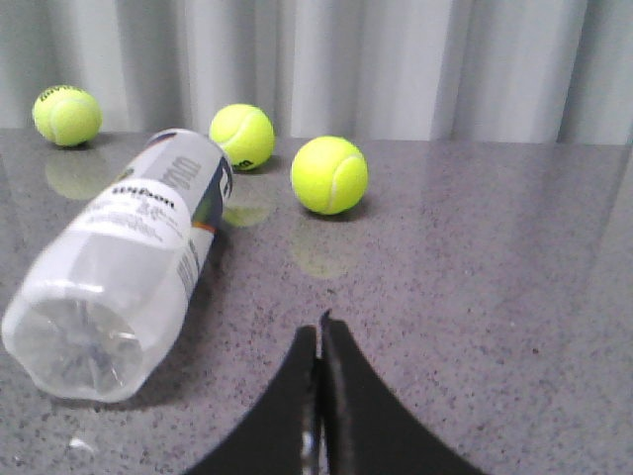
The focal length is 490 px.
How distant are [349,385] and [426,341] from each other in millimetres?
210

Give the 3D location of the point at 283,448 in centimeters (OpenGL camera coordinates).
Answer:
(-0.4, -3.0, -6.7)

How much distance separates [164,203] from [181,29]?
1.385 ft

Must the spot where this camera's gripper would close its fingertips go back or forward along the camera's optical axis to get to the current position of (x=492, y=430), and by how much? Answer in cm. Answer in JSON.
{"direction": "forward", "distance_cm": 11.1}

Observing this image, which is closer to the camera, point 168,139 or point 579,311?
point 579,311

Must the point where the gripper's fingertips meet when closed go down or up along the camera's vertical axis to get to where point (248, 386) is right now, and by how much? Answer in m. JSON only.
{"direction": "down", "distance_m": 0.049}

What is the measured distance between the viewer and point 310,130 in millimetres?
643

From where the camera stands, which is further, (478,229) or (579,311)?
(478,229)

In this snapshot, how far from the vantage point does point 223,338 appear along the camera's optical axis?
0.909ft

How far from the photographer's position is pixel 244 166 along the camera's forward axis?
512mm

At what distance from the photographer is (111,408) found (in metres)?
0.23

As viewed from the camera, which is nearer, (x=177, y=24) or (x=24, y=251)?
(x=24, y=251)

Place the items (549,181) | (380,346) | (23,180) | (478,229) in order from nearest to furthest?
1. (380,346)
2. (478,229)
3. (23,180)
4. (549,181)

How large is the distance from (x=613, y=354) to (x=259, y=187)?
32.2 centimetres

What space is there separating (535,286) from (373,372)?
0.949 ft

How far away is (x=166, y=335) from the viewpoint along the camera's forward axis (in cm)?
22.8

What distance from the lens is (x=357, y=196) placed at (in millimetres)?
417

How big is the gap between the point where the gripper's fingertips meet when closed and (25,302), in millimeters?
153

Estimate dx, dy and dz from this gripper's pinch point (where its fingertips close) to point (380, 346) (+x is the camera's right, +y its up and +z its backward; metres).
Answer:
(0.035, -0.036, -0.160)

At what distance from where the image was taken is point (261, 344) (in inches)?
10.80

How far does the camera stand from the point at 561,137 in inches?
26.65

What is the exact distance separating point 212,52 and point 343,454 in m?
0.61

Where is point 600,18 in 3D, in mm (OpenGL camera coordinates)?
(355, 257, -606)

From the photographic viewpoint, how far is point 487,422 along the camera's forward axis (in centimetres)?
23.3

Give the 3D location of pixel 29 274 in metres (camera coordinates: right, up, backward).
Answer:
(-0.125, -0.021, -0.216)

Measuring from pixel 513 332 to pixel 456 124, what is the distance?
434 millimetres

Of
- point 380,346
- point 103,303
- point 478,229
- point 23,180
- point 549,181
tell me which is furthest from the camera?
point 549,181
